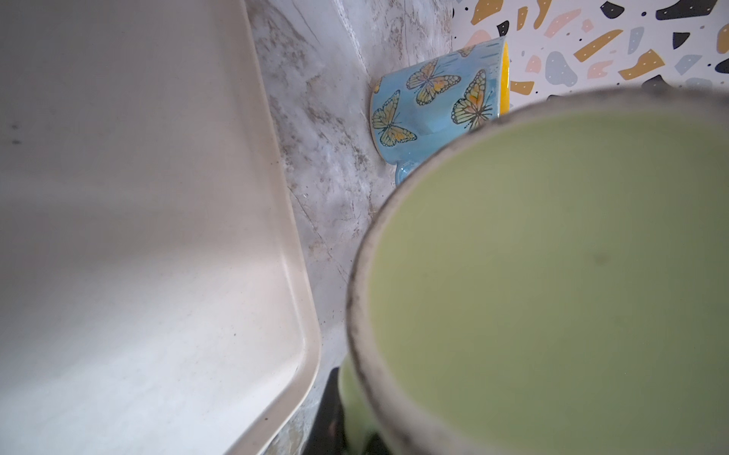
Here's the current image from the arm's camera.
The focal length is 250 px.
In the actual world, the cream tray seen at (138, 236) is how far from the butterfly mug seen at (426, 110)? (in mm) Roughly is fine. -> 206mm
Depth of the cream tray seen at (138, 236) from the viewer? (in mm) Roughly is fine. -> 104mm
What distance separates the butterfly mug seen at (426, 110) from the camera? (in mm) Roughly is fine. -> 212mm
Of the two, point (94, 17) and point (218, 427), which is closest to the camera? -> point (94, 17)
